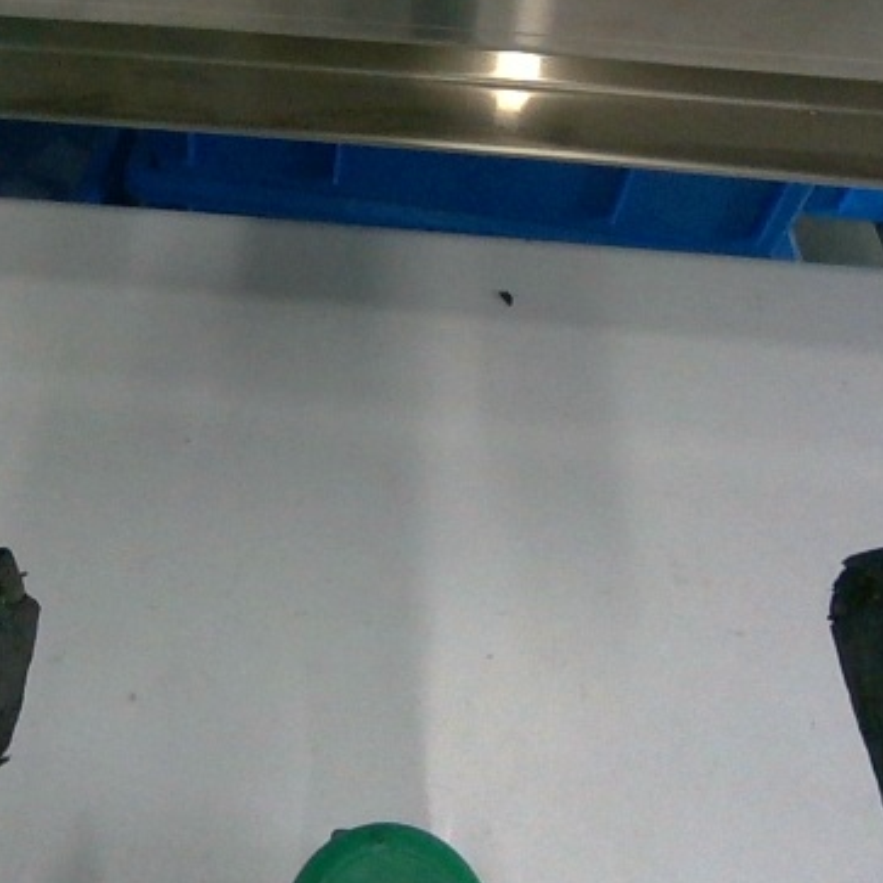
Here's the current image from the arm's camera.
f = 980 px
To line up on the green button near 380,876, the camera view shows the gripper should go down.
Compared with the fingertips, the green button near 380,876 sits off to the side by 0.2 cm left.
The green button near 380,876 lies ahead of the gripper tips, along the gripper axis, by 2.2 cm.
